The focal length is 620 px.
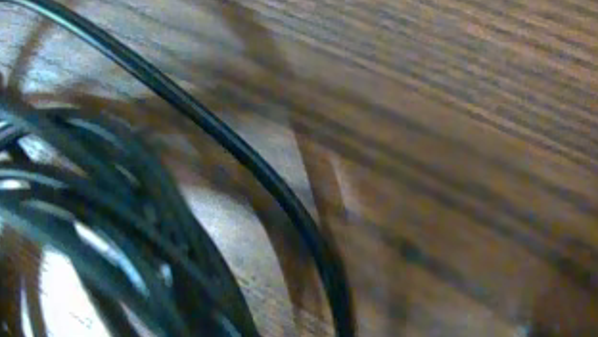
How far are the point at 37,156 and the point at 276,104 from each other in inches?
2.21

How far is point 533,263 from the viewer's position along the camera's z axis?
0.099m

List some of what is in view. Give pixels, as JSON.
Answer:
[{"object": "cables", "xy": [102, 228]}]

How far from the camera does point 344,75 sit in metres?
0.107

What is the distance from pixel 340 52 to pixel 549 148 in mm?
37

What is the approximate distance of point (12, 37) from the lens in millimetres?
137

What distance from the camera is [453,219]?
0.337 ft

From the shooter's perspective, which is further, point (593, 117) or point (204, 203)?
point (204, 203)

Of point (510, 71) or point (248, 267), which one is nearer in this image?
point (510, 71)

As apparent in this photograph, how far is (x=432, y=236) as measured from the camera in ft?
0.343

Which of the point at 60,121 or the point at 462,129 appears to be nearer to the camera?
the point at 462,129

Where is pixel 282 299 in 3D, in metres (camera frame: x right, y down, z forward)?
(-0.003, 0.024, 0.118)

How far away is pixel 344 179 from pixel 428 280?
0.073 ft

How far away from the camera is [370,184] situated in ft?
0.353

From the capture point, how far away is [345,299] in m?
0.112

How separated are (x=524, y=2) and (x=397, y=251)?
4.5 cm

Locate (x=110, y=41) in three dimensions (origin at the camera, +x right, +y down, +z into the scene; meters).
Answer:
(-0.038, -0.026, 0.123)

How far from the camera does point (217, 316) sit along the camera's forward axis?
4.20 inches
